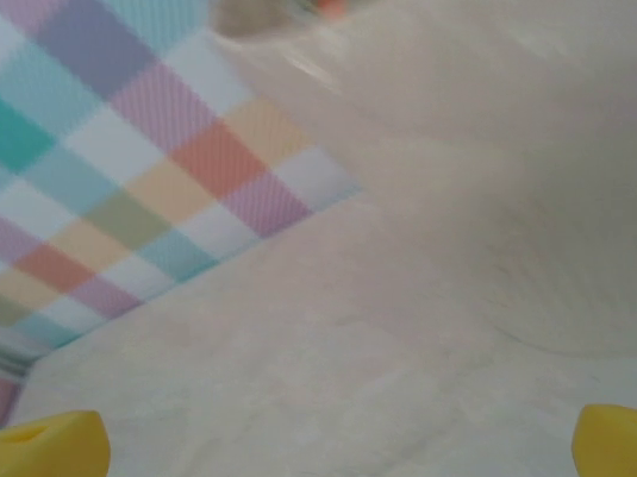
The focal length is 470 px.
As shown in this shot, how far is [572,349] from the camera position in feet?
1.030

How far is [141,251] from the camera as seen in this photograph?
0.700 metres

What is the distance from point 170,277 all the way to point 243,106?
335 mm

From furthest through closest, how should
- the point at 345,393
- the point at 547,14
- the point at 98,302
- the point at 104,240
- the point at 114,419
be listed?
1. the point at 98,302
2. the point at 104,240
3. the point at 114,419
4. the point at 345,393
5. the point at 547,14

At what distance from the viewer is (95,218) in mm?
651

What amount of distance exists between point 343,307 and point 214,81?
0.277 meters

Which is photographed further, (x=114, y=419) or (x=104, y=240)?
(x=104, y=240)

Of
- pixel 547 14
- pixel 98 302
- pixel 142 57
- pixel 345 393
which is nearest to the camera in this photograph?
pixel 547 14

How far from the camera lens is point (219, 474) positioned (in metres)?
0.459

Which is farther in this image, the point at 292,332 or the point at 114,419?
the point at 114,419

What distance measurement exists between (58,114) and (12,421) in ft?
1.875

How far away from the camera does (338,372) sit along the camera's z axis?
17.46 inches

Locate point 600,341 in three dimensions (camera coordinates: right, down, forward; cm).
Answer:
(18.2, 6.7, 29.2)

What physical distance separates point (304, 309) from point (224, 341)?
4.81 inches

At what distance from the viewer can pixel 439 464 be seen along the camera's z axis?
0.338 meters

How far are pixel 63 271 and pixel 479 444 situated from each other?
2.165 ft

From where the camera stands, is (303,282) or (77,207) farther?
(77,207)

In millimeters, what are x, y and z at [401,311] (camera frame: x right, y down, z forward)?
(79, 69, 441)

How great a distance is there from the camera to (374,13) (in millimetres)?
130

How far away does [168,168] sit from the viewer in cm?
59.1

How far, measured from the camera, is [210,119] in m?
0.542

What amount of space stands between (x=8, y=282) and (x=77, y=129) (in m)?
0.356

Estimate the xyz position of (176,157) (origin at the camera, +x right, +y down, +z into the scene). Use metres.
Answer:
(-0.172, -0.098, 0.579)
